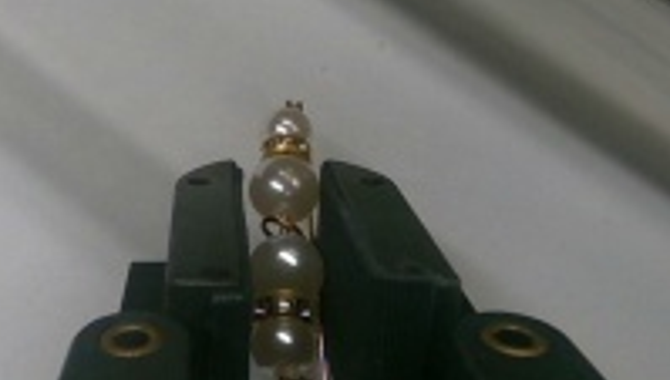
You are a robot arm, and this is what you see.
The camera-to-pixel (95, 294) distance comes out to 4.6 inches.
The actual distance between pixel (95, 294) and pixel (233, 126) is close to 1.5 inches.
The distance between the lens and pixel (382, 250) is 3.1 inches.
